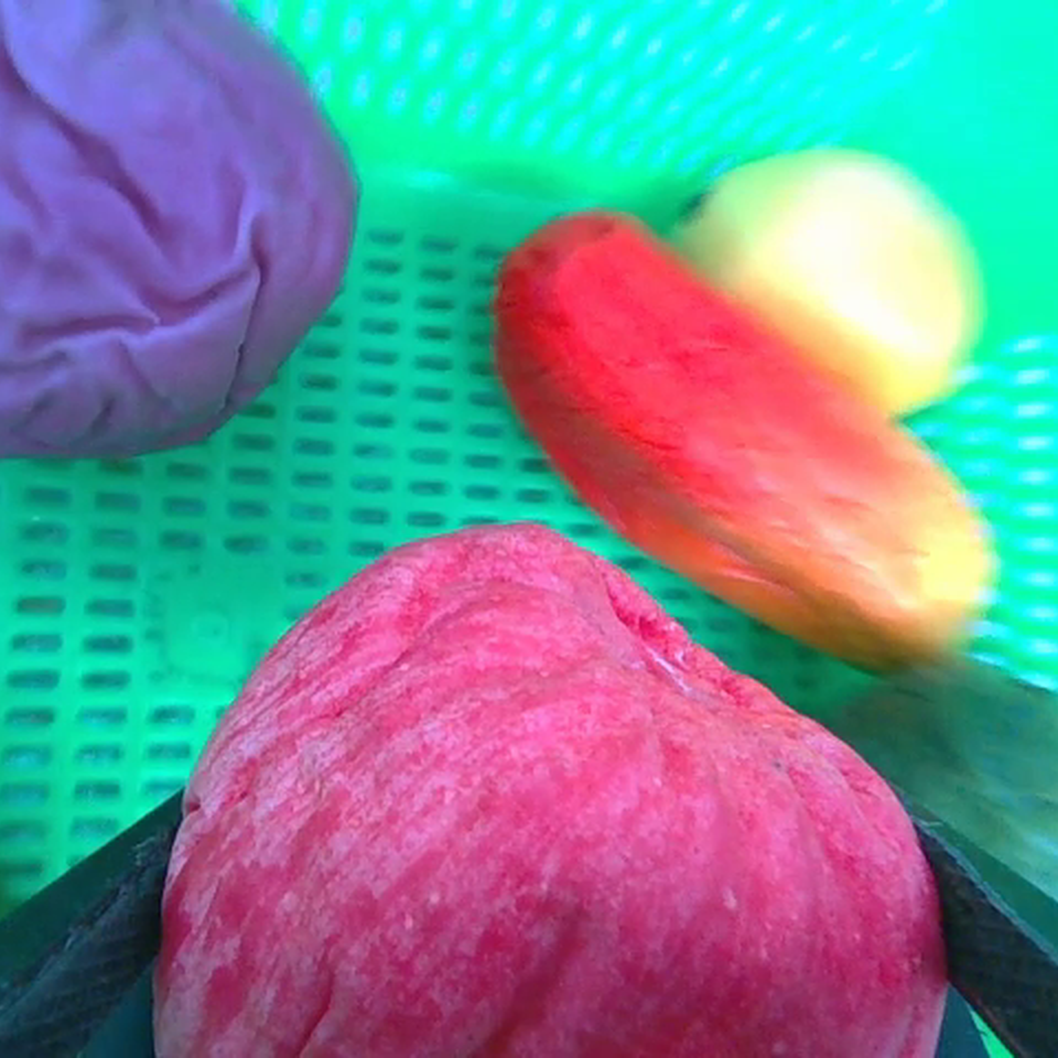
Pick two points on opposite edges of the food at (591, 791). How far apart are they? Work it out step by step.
Real span ≈ 6.7 cm
Endpoints: (188, 791), (889, 791)
Span in the image = 889 − 188 = 701 px
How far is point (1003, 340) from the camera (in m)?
0.186
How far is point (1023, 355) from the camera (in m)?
0.183
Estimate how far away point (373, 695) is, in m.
0.077
